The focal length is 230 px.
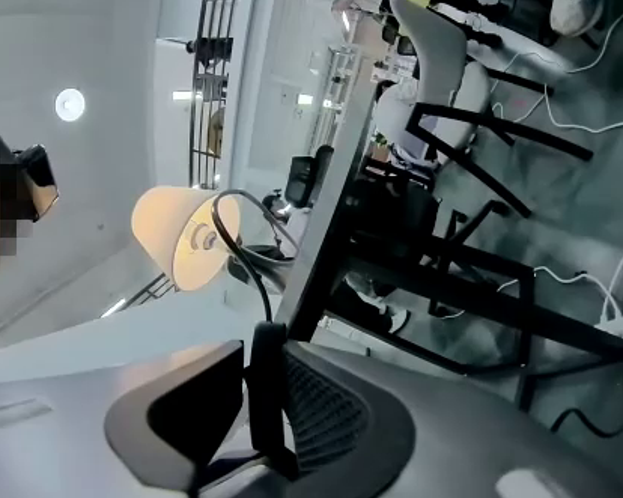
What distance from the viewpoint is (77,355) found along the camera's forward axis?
1361mm

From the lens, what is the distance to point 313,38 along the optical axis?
293.7 cm

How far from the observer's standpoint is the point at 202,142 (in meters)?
3.630

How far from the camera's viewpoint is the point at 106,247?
13.207 ft

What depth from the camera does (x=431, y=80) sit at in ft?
1.803

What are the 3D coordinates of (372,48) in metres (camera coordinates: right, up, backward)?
(0.875, 2.470, -2.282)

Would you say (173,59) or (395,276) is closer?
(395,276)

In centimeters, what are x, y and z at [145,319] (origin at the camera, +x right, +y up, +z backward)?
(-172.3, -79.3, -197.8)

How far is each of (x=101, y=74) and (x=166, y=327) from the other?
4.481 m

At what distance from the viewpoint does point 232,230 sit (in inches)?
19.74

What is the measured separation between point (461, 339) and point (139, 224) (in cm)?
131.3

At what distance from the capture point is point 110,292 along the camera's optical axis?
4.306m

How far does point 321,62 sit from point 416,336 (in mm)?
3189

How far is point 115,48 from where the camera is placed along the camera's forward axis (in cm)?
219.9

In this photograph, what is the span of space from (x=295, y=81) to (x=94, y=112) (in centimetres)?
381.1

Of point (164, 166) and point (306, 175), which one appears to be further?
point (164, 166)

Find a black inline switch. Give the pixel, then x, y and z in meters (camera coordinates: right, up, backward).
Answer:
(267, 409), at (-0.019, -0.081, -0.100)

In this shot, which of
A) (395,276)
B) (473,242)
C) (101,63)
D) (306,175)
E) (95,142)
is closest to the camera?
(395,276)
